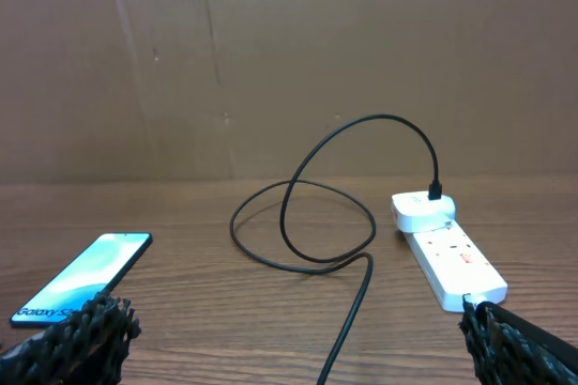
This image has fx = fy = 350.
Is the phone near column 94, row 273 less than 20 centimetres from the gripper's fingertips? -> no
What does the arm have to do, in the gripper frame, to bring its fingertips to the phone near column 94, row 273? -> 24.3 centimetres left; 18.0 centimetres down; 24.9 centimetres forward
